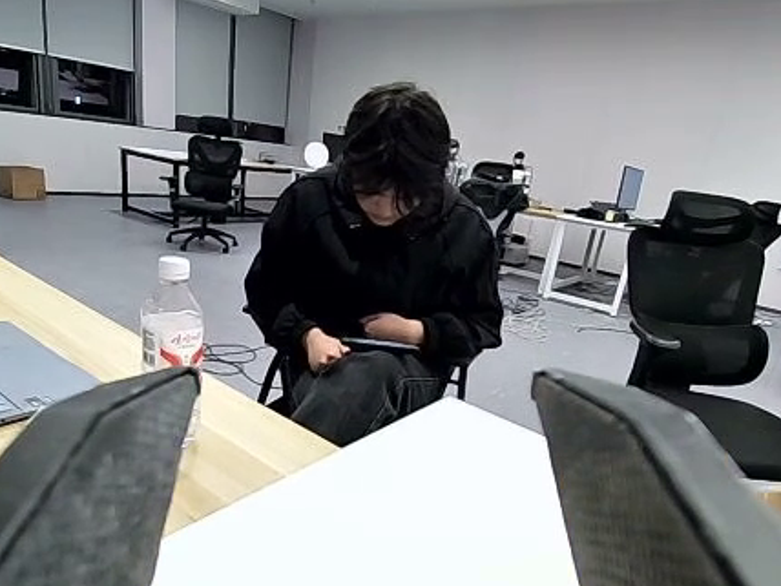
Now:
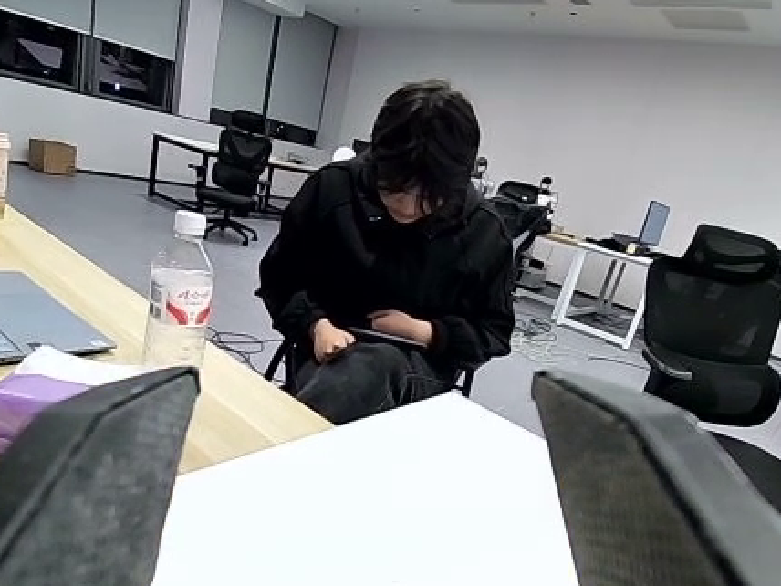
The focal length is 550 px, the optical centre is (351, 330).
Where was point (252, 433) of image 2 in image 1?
[258, 466]
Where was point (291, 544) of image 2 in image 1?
[309, 581]
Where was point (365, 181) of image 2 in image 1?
[341, 188]
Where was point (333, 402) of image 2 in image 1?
[333, 415]
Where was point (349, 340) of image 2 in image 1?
[342, 349]
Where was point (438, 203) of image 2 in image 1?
[415, 203]
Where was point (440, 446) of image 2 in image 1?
[443, 455]
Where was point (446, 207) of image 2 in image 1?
[423, 206]
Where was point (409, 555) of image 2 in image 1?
[425, 576]
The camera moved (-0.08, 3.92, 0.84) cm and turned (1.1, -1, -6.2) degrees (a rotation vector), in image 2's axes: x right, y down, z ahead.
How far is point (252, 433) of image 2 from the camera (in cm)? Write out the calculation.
In image 1: (258, 466)
Lens distortion: small
Corrected for the turn = (258, 466) rotated by (-1.1, 1, 6.2) degrees = (253, 466)
Shift in y = 466 - 433 = 33 px
Pixels from centre = 466 - 330 = 136 px
Depth = (focal length * move down - pixels from centre * move ahead) / shift = (550 * 3.92 - 136 * 0.84) / 33 = (2156 - 114.24) / 33 = 2041.76 / 33 = 61.9 cm
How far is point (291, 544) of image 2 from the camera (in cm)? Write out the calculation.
In image 1: (309, 581)
Lens distortion: small
Corrected for the turn = (309, 581) rotated by (-1.1, 1, 6.2) degrees = (291, 588)
Shift in y = 588 - 544 = 44 px
Pixels from centre = 588 - 330 = 258 px
Depth = (focal length * move down - pixels from centre * move ahead) / shift = (550 * 3.92 - 258 * 0.84) / 44 = (2156 - 216.72) / 44 = 1939.28 / 44 = 44.1 cm
